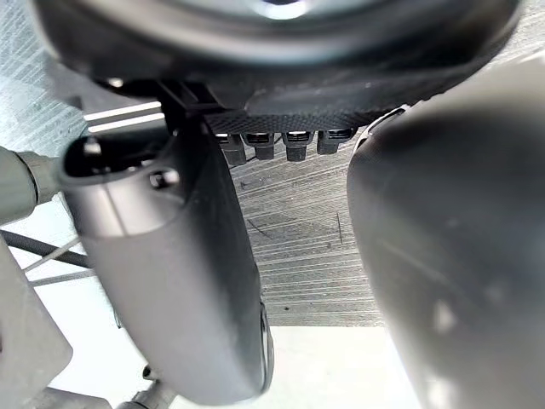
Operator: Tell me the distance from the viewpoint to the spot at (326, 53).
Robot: About 1.8 inches
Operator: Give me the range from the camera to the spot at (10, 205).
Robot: About 9.9 inches
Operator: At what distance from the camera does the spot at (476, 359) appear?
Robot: About 2.4 inches
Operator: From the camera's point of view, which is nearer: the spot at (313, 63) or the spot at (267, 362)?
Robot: The spot at (313, 63)
